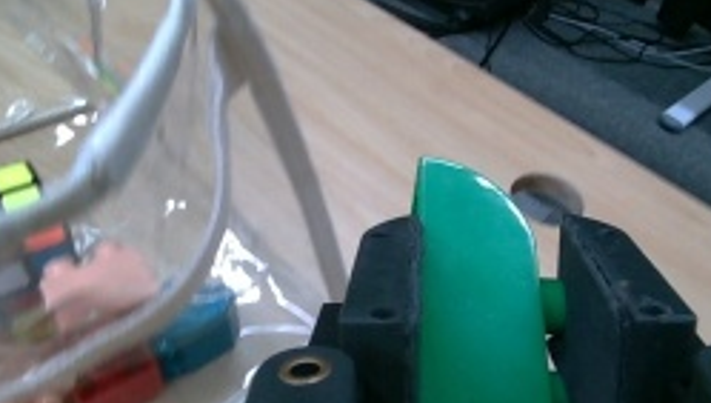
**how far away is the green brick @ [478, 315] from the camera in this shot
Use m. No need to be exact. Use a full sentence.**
The green brick @ [478, 315] lies at roughly 0.09 metres from the camera.

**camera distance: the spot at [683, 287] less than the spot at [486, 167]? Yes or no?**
Yes.

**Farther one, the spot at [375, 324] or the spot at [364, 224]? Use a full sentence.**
Of the spot at [375, 324] and the spot at [364, 224], the camera is farther from the spot at [364, 224].

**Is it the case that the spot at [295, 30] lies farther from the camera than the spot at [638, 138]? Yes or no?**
No.

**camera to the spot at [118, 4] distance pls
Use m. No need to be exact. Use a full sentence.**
The spot at [118, 4] has a depth from the camera of 0.52 metres.

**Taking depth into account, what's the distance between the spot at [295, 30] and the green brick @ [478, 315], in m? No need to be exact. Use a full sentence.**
The estimated distance from the green brick @ [478, 315] to the spot at [295, 30] is 0.46 metres.

